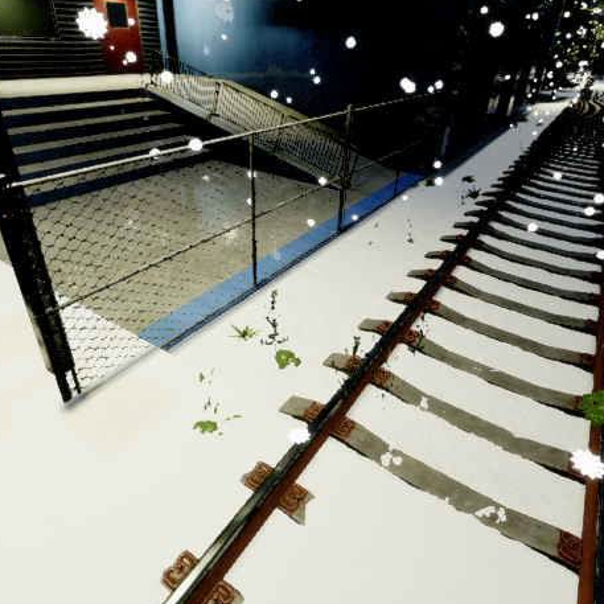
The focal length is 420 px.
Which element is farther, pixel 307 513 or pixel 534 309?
pixel 534 309

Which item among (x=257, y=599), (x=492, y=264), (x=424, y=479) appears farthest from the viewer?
(x=492, y=264)

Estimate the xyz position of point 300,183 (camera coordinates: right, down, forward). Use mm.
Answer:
(-13, -2822, 9737)

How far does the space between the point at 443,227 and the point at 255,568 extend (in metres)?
6.46

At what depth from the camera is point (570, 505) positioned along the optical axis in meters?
3.25

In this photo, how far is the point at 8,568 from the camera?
290 cm

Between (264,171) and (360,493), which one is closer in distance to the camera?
(360,493)

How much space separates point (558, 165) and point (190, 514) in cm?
1337

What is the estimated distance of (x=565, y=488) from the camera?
339 centimetres

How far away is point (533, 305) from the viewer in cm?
559

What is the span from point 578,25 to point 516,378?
32.7 m

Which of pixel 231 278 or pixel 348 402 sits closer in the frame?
pixel 348 402

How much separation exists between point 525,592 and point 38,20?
1533cm

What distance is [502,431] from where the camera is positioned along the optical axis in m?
3.83

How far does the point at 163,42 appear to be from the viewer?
1410cm

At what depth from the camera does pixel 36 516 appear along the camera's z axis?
10.4 feet

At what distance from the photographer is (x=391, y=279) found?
608cm

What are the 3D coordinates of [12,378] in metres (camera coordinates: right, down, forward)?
(-2.67, 0.69, 4.21)

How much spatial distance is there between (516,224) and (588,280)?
2091 mm

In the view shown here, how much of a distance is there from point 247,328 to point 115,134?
297 inches

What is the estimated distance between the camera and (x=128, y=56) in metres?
7.81

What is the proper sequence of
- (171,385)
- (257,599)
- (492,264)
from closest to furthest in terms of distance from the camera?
(257,599) < (171,385) < (492,264)

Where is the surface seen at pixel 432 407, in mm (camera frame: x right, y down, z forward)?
(1250, 985, 4047)
